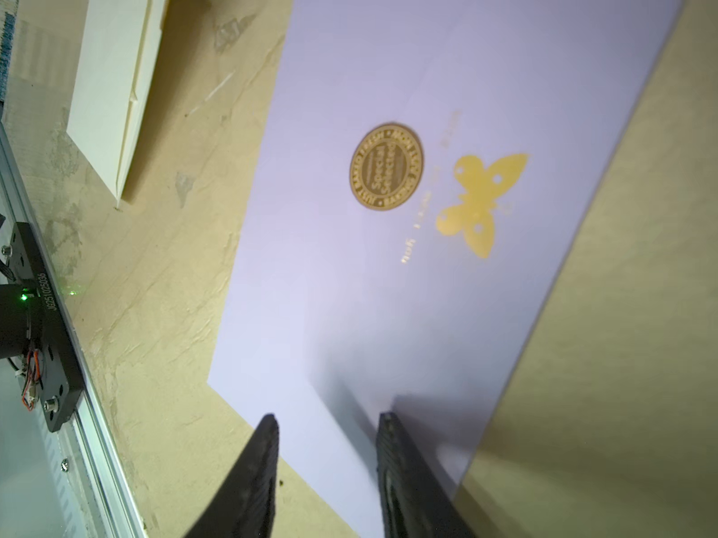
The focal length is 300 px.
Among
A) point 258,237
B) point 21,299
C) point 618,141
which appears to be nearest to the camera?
point 618,141

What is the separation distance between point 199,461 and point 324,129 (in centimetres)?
16.2

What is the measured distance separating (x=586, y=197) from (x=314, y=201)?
0.078 meters

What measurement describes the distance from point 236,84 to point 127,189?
111mm

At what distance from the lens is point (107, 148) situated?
18.7 cm

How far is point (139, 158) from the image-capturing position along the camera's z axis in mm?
171

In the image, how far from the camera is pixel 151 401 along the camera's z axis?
171mm

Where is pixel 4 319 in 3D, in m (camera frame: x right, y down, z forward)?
(-0.299, 0.040, 0.224)

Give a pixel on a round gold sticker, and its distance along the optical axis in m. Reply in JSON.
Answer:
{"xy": [387, 167], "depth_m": 0.098}

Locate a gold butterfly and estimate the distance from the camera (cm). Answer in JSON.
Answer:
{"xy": [481, 205], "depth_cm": 8.6}

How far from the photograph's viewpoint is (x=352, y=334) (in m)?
0.106

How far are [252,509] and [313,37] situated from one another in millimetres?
136

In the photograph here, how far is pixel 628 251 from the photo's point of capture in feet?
0.240

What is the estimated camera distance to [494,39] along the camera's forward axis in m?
0.083

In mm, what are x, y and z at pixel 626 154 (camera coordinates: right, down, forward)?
(58, -24, 73)

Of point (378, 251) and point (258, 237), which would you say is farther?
point (258, 237)

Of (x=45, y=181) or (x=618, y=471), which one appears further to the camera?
(x=45, y=181)

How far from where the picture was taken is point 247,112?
127 mm

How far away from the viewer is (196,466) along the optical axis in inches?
5.94
